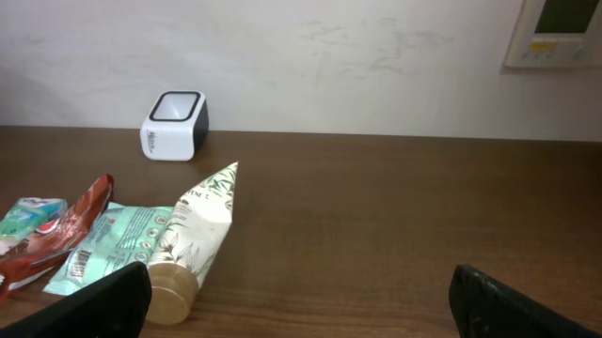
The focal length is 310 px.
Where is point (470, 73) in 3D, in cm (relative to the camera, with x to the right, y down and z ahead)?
(31.8, -17.4, 55.9)

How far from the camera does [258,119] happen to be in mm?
628

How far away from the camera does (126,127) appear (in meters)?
0.65

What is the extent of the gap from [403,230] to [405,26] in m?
0.36

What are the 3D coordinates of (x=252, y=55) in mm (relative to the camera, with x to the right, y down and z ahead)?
(-85, -209, 568)

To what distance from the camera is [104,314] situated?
0.07m

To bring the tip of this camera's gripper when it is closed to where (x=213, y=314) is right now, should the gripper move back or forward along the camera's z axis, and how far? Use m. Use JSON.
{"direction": "forward", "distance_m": 0.176}

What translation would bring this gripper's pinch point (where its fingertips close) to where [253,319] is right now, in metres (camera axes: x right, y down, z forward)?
(-0.039, 0.099, 0.172)

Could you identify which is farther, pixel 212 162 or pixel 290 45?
pixel 290 45

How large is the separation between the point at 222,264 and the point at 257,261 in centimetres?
3.7

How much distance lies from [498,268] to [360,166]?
9.62 inches

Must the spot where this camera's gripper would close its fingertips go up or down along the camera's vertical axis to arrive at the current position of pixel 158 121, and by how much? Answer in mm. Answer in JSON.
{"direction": "up", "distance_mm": 112}

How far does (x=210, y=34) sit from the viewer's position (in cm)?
55.3

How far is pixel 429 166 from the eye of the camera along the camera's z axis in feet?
1.68

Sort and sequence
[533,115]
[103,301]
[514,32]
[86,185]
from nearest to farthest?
[103,301]
[86,185]
[514,32]
[533,115]

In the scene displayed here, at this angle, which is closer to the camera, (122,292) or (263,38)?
(122,292)

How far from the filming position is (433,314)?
0.27 metres

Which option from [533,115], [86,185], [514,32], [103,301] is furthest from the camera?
[533,115]

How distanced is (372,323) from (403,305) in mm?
37

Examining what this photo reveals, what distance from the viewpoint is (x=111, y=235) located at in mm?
304

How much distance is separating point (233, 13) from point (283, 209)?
14.35 inches

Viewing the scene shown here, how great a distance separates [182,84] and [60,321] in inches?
23.71

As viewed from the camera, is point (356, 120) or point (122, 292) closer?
point (122, 292)

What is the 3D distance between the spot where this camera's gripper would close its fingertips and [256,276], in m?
0.23

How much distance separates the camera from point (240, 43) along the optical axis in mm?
558

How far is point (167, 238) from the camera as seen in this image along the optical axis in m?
0.29

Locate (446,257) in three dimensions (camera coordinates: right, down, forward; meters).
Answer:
(0.162, 0.099, 0.333)
